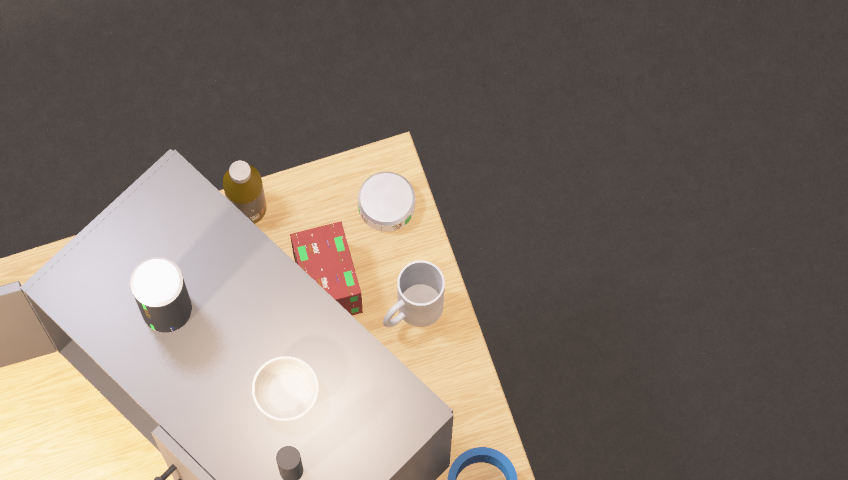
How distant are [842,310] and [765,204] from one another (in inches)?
9.90

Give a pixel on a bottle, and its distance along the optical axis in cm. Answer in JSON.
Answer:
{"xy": [245, 190], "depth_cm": 298.2}

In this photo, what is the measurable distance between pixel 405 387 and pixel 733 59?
1639 millimetres

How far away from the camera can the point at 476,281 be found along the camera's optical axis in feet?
13.016

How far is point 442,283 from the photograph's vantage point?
9.727 ft

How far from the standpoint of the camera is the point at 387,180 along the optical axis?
308.3cm

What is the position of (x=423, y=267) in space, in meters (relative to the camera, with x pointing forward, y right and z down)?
(2.988, -0.001, 0.039)

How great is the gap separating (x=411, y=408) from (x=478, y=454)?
265 mm

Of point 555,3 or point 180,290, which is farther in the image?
point 555,3

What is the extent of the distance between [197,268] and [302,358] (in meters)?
0.187

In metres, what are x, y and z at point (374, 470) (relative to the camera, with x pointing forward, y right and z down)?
(2.675, -0.063, 0.294)

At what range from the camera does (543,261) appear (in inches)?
156.74

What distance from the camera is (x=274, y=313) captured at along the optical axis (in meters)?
2.742

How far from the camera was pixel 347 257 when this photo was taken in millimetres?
2979

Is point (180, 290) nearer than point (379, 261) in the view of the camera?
Yes

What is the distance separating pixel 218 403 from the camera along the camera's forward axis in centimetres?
270.2

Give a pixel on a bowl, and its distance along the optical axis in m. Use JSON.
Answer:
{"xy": [285, 388], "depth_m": 2.705}

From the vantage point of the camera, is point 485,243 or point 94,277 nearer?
point 94,277

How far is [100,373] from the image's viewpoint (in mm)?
3011
